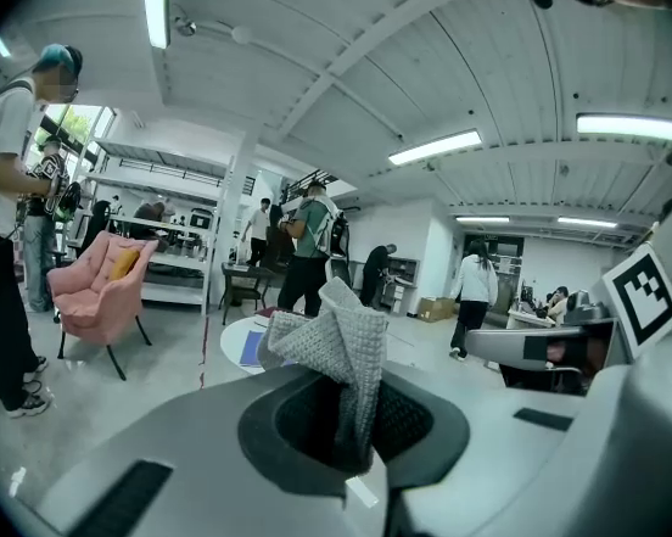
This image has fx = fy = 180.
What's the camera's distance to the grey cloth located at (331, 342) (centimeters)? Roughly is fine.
8 cm
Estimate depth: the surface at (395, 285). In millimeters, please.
3743 mm
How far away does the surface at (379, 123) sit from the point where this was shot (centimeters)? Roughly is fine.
199 cm
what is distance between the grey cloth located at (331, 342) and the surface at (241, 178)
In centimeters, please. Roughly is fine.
303 cm
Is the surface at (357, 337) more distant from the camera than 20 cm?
No
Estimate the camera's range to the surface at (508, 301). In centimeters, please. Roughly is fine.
366 cm
